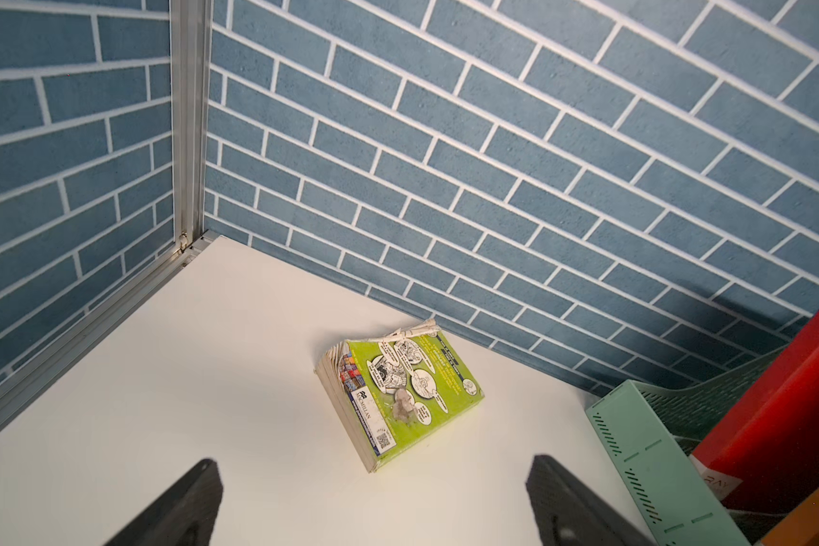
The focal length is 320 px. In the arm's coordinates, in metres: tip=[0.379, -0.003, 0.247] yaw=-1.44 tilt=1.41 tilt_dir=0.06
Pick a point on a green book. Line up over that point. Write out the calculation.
Green book: pixel (402, 399)
Spot straight below the gripper: below the picture
Offset right in the picture ≈ 0.112 m
Offset up in the picture ≈ 0.169 m
Picture right, in the arm's axes = (cos(yaw), sin(yaw)) = (cos(-1.44), sin(-1.44)) = (0.130, -0.991)
Picture up, in the arm's axes = (-sin(yaw), cos(yaw)) = (0.991, 0.130)
Move = offset right × picture right + offset up × picture up = 0.112 × (0.130, -0.991) + 0.169 × (0.991, 0.130) = (0.182, -0.089) m
Target = tip + move = (0.379, -0.003) + (0.182, -0.089) = (0.561, -0.092) m
Distance to move = √(0.182² + (-0.089)²) = 0.203 m
Lined up before moving (within 0.02 m)? 0.203 ≥ 0.02, so no
